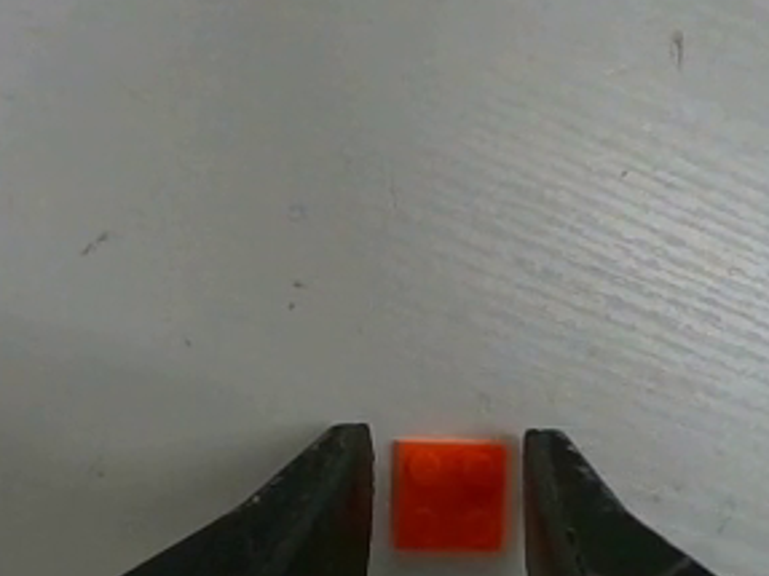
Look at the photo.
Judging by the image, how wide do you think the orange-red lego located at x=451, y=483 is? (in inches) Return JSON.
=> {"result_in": 0.7}
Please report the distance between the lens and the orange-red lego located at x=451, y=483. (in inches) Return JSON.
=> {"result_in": 6.1}
